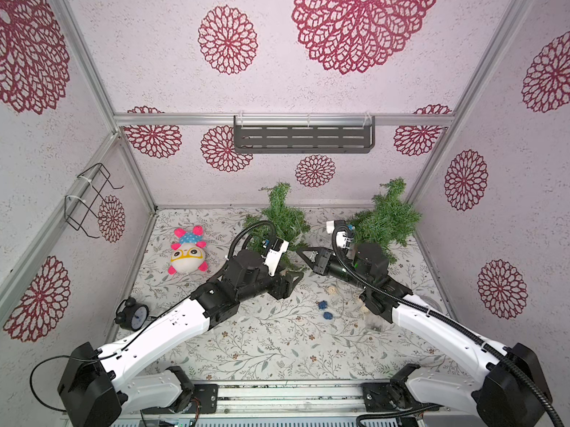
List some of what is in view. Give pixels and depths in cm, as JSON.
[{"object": "clear plastic battery box", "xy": [373, 323], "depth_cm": 89.2}, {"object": "white pink plush toy", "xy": [188, 255], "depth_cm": 97.5}, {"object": "black alarm clock", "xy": [131, 314], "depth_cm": 83.8}, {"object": "metal base rail", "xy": [259, 402], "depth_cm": 75.6}]
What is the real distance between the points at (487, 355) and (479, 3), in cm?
88.2
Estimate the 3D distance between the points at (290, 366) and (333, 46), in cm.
95.6
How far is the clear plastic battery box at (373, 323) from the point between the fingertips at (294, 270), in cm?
37.4
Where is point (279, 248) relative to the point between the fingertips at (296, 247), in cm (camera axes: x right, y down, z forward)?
-4.8, -0.3, -8.7
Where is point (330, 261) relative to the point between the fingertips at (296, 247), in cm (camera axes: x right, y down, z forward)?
7.9, 2.9, -6.6
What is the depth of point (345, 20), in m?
0.744
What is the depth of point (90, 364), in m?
0.453
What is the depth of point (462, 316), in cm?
96.3
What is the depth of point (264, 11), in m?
0.731
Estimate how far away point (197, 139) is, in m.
1.023
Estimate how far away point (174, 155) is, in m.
1.076
